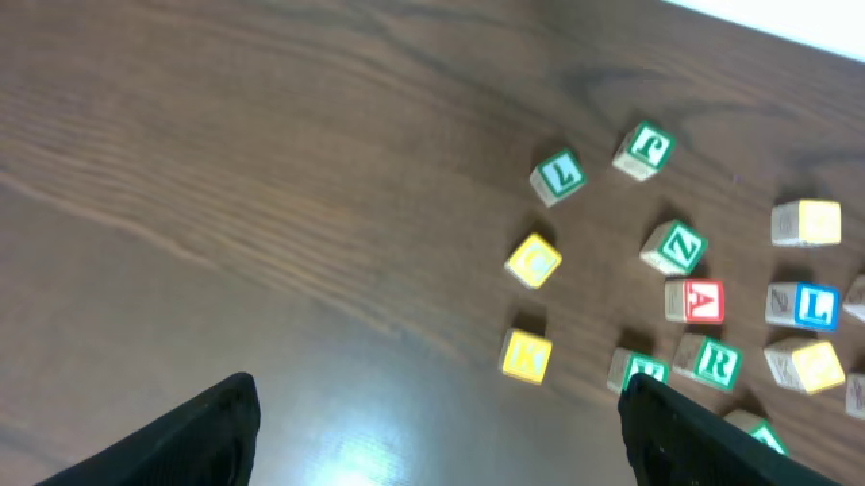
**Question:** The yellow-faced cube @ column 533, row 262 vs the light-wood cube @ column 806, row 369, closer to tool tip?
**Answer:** The yellow-faced cube

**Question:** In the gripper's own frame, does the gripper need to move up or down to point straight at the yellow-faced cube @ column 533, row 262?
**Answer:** Down

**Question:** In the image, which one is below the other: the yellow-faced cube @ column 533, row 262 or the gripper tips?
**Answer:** The gripper tips

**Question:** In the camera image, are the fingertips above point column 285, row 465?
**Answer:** Yes

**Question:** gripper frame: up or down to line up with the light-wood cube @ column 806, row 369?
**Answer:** Down

